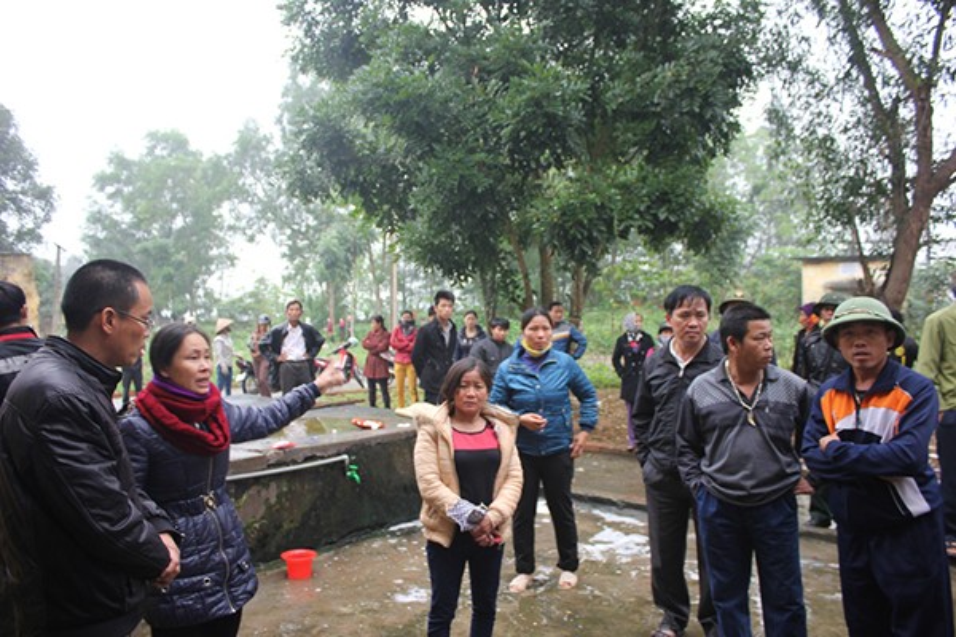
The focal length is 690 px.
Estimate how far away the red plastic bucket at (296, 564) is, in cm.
454.7
